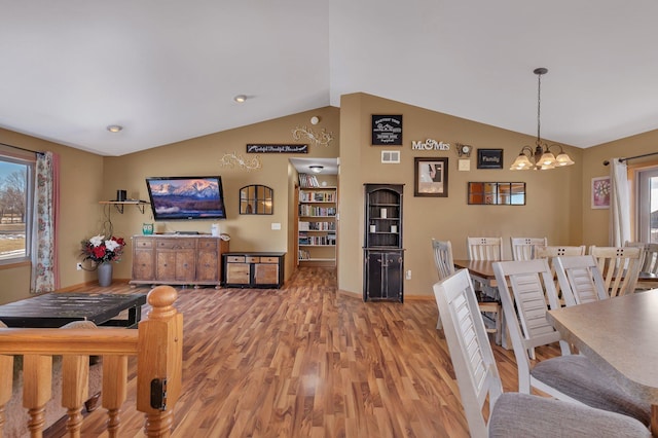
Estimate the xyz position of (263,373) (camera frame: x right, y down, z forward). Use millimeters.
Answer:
(-506, 1200, 2527)

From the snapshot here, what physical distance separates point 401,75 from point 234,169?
135 inches

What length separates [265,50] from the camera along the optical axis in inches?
148

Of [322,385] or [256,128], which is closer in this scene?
[322,385]

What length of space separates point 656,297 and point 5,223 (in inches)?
263

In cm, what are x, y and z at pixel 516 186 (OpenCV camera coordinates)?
(294, -51, 511)

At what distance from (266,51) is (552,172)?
15.1ft

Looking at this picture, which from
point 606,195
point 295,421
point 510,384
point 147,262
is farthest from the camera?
point 147,262

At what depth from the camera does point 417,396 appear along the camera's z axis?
221cm

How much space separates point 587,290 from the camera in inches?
72.6

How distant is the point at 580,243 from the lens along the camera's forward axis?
5.01 metres

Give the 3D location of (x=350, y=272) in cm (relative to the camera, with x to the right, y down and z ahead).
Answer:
(33, 85, 511)

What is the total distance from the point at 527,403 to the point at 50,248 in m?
6.16

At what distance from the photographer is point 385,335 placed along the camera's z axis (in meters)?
3.41

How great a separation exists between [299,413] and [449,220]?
391 cm

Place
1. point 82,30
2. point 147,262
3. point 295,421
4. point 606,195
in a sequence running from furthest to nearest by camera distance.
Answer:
point 147,262 > point 606,195 > point 82,30 > point 295,421

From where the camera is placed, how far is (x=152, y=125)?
520 cm

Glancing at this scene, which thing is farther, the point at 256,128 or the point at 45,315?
the point at 256,128

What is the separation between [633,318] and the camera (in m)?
1.17

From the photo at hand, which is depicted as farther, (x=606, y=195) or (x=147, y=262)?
(x=147, y=262)

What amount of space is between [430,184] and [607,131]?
239 cm

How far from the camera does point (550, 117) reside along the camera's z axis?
4426 millimetres

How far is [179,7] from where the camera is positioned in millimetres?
2820
